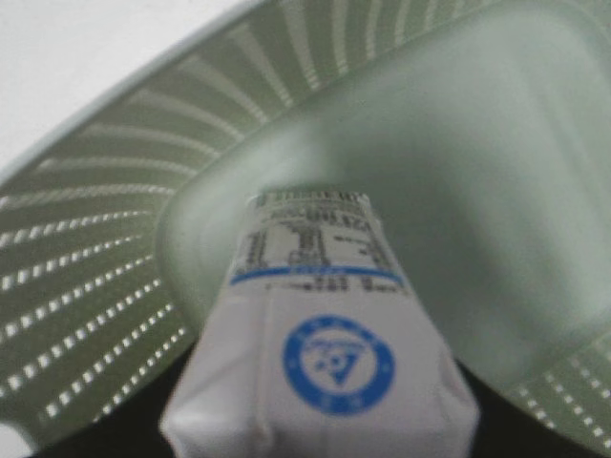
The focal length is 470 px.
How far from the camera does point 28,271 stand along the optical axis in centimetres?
11.3

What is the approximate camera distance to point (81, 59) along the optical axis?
0.169 m

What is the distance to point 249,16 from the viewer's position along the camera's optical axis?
8.6 centimetres

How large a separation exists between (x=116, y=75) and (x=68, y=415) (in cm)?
11.3

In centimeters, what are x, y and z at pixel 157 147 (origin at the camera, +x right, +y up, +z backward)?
(-4.0, 1.8, -12.5)

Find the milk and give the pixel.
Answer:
(320, 334)

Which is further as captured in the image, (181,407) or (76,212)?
(76,212)

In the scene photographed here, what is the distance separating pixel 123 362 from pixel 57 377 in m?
0.024

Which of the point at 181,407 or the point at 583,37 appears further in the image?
the point at 583,37

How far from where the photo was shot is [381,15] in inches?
5.04

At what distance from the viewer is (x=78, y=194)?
0.116 m

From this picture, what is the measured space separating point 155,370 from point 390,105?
11.9 centimetres

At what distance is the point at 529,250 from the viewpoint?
0.174m

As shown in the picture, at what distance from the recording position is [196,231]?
0.175m

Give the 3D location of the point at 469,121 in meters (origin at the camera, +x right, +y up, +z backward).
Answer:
(0.057, 0.033, -0.167)

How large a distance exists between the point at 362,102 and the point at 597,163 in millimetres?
87

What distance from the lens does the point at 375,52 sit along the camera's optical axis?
0.506 feet

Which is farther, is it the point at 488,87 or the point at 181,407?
the point at 488,87
